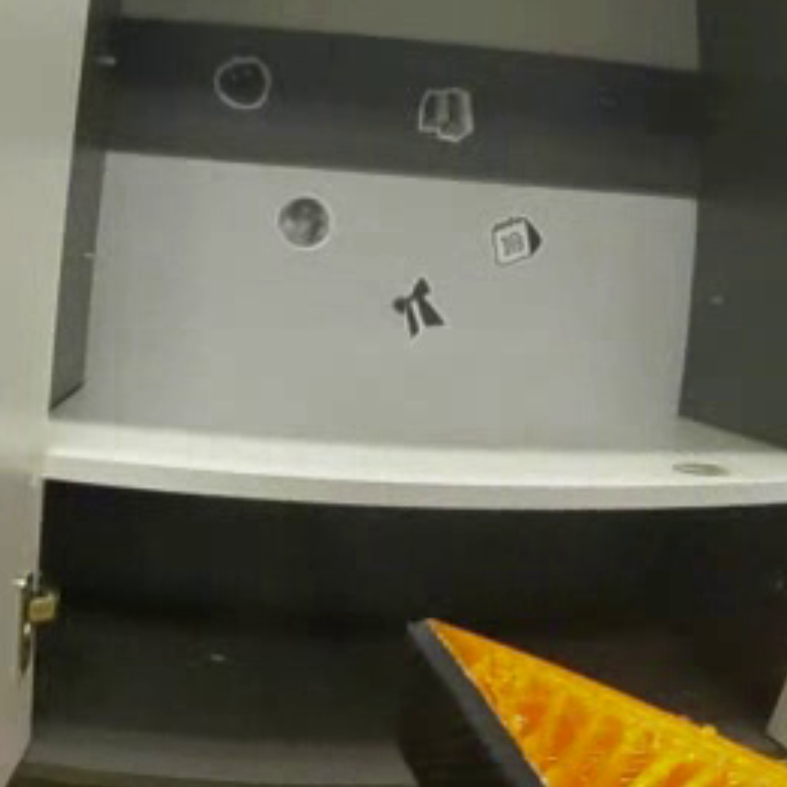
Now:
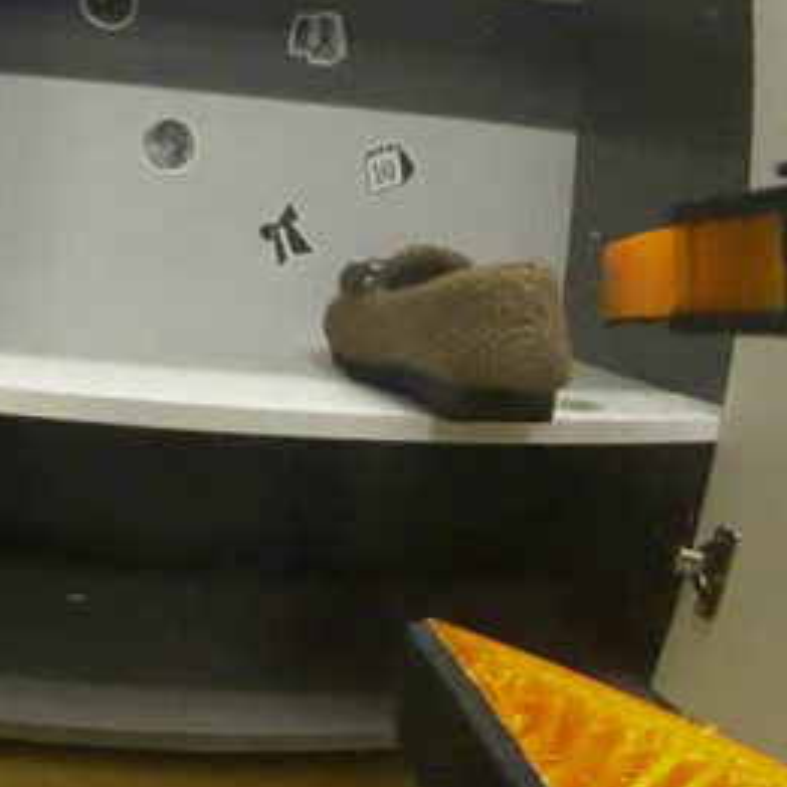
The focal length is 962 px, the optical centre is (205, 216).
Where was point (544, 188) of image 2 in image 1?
[666, 256]
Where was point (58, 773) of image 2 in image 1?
out of view
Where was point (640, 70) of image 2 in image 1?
[756, 137]
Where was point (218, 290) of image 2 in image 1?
[354, 364]
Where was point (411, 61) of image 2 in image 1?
[535, 135]
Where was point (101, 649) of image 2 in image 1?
[246, 708]
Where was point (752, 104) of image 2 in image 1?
out of view
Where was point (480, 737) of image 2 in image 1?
on the gripper
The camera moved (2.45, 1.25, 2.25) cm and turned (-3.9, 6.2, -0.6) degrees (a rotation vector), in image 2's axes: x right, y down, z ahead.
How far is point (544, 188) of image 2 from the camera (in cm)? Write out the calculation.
Same point in image 1: (666, 256)
Lens distortion: too large to triangulate
Depth ~ 74.8 cm
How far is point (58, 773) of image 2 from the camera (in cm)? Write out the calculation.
Same point in image 1: out of view, so can't triangulate
Depth ~ 50.0 cm
